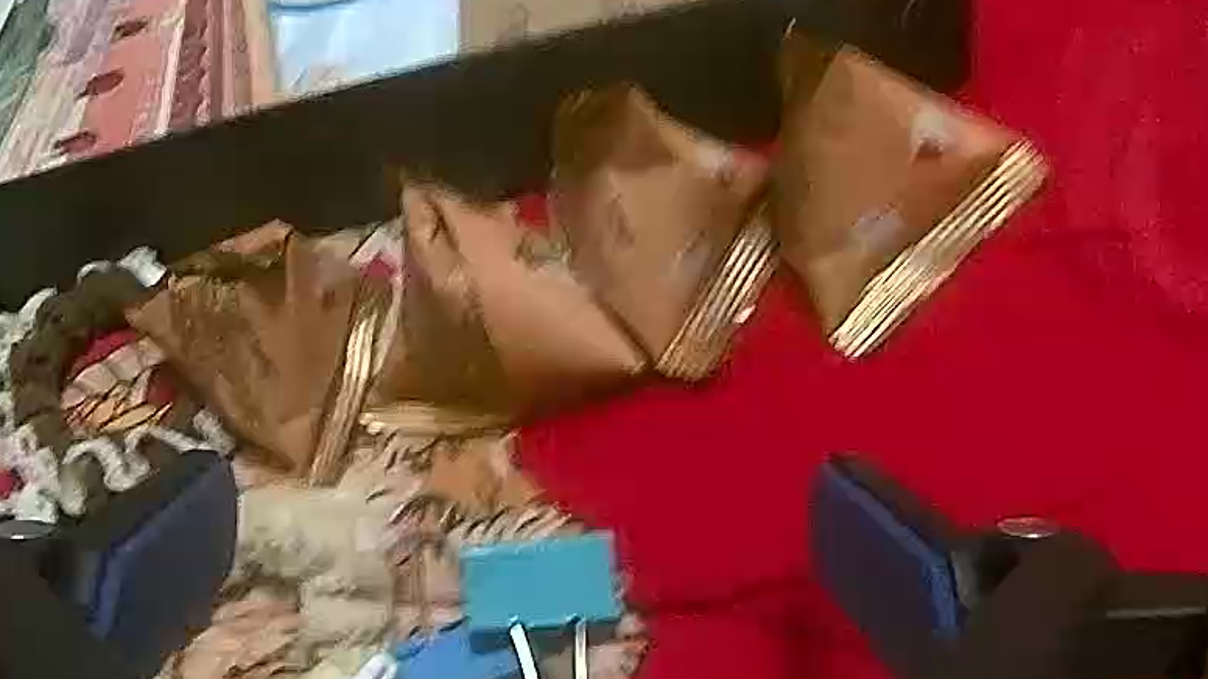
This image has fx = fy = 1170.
**Does the packet stretch wider than 3.3 in?**
Nope.

**I'd like to know the distance between the packet seen at [657, 251] and the binder clip seen at [534, 583].**
Around 3 in.

**what depth is the binder clip at**
Around 7 in.

